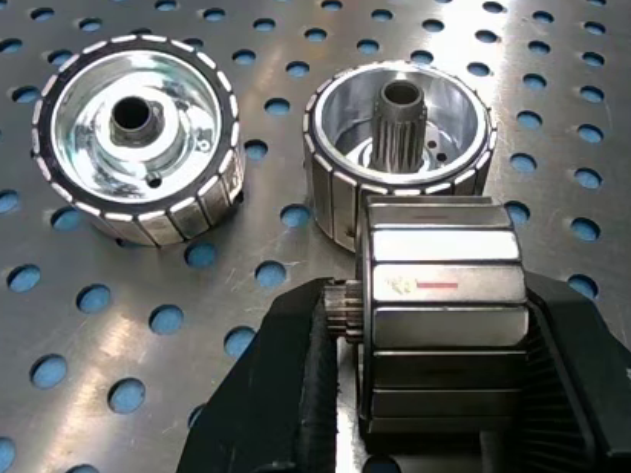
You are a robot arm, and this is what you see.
Straight-line distance, the surface at (305, 360) to the surface at (173, 467): 4 cm.
In camera coordinates, the surface at (273, 352) has a depth of 8 cm.
The range from the camera to the surface at (101, 152) is 11 cm.
